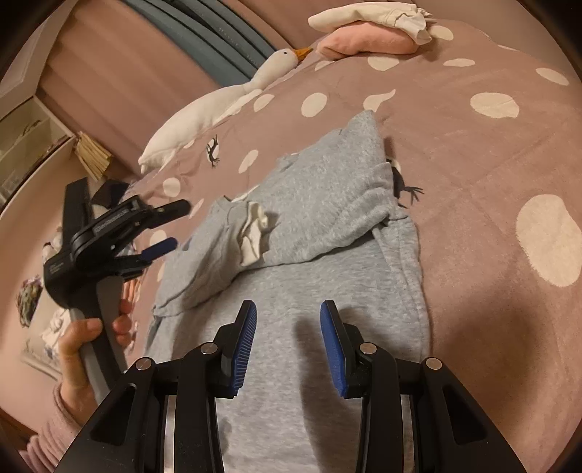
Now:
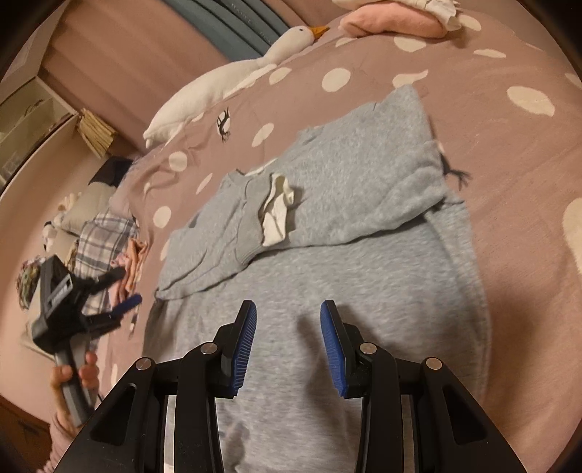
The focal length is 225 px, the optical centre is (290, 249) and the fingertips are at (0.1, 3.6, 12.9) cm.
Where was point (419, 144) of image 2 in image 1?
[370, 167]
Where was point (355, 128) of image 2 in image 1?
[322, 155]
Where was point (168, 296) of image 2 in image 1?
[164, 313]
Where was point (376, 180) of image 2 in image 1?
[330, 204]
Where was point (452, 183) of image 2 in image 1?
[404, 199]
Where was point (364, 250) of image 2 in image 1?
[322, 265]
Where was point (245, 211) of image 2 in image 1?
[227, 235]
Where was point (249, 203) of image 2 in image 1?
[231, 228]
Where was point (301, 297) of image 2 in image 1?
[272, 307]
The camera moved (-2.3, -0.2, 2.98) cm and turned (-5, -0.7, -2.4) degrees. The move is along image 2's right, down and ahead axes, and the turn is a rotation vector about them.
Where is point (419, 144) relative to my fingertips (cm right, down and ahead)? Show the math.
Match in image 1: (370, 167)
Lens distortion: too large to triangulate
Estimated depth ≈ 13.1 cm
Right of the camera ≈ 9.4 cm
Down from the camera ≈ -7.7 cm
From the fingertips = (right, down, depth) − fingertips = (9.4, -7.7, 13.1) − (0.1, 3.6, 12.9) = (9.3, -11.3, 0.2) cm
Between the fingers? no
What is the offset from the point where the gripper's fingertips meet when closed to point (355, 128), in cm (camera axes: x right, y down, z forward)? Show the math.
Match in image 1: (322, 155)
Lens distortion: too large to triangulate
Estimated depth ≈ 20.8 cm
Right of the camera ≈ 6.9 cm
Down from the camera ≈ -13.0 cm
From the fingertips = (right, down, depth) − fingertips = (6.9, -13.0, 20.8) − (0.1, 3.6, 12.9) = (6.8, -16.6, 7.9) cm
Between the fingers? no
